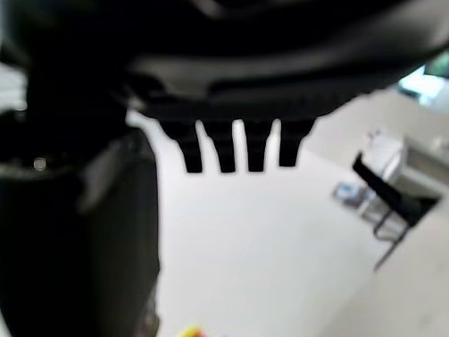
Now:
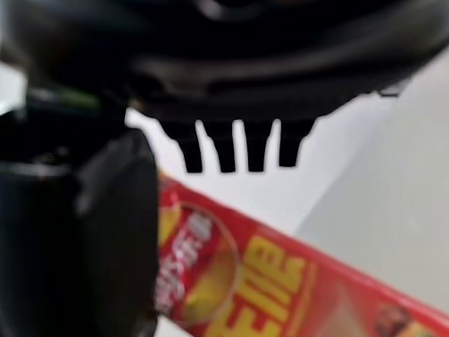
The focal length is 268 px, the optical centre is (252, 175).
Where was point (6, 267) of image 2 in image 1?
on the gripper
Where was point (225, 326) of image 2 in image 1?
out of view
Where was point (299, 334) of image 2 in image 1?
out of view
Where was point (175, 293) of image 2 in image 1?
out of view
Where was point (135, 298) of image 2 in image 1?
on the gripper
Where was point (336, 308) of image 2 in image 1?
out of view
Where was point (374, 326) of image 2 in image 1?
out of view
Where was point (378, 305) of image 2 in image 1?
out of view
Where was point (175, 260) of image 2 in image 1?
out of view
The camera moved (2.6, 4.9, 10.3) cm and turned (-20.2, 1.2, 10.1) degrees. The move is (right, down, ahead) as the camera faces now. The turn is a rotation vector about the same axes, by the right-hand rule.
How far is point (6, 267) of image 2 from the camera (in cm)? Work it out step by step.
Same point in image 1: it moves with the camera, so can't triangulate
Depth by eye ≈ 4.8 cm
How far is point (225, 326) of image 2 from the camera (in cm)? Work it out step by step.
Same point in image 1: out of view, so can't triangulate
Depth by eye ≈ 9.5 cm
